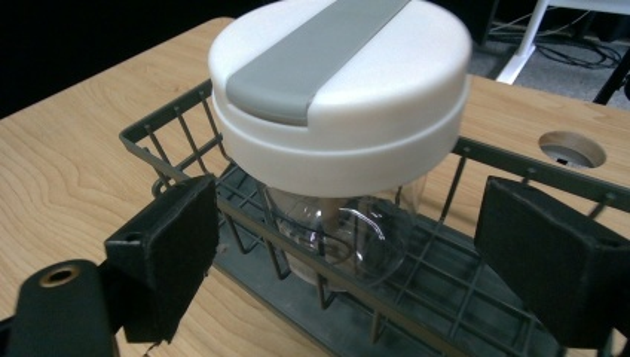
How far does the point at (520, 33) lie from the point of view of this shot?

1.569 meters

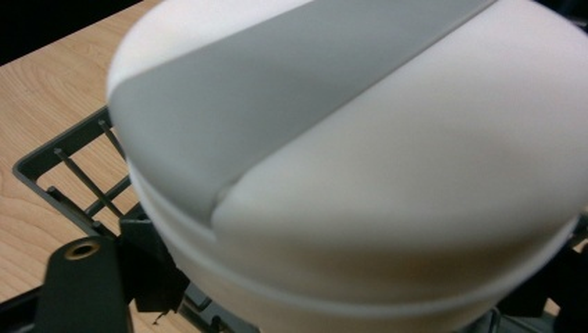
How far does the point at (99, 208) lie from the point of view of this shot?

0.151 meters

